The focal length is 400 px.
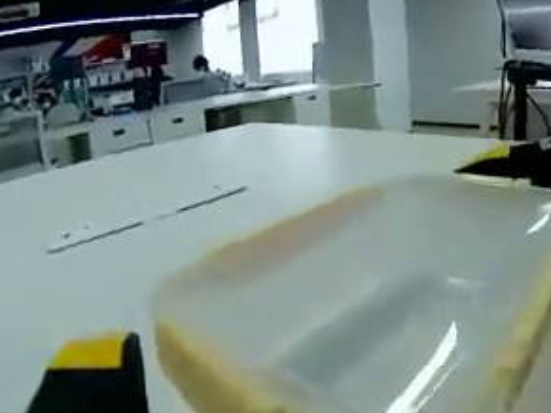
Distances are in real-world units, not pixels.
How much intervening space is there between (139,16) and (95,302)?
21.628 ft

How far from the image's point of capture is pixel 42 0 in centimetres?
489.4

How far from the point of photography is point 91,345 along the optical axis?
3.84 inches

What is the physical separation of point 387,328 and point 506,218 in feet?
0.329

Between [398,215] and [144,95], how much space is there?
125.84 inches

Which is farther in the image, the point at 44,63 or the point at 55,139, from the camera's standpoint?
the point at 44,63

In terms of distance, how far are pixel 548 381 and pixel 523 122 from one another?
0.882m

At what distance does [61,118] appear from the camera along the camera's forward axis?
2620mm

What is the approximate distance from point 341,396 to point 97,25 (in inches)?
277.85

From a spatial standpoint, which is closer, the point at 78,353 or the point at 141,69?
the point at 78,353

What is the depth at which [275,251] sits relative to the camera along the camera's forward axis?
21.0cm

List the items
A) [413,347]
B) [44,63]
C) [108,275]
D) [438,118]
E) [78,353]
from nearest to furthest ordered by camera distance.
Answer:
1. [78,353]
2. [413,347]
3. [108,275]
4. [438,118]
5. [44,63]

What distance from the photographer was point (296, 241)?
0.217m

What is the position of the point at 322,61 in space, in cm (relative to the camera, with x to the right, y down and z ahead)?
(53.7, -174.4, 458.9)

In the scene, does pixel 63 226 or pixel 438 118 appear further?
pixel 438 118

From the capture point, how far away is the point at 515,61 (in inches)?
25.52

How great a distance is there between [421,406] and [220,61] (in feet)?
21.554

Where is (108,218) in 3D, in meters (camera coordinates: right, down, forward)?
(-0.226, 0.022, 0.506)

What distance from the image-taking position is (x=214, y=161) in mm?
779

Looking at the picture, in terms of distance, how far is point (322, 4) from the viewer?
430.6cm

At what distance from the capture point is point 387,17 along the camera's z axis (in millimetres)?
4016

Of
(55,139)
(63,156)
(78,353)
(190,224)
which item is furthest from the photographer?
(63,156)

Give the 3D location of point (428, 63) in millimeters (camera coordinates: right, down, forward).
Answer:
(1951, -1847, 4657)
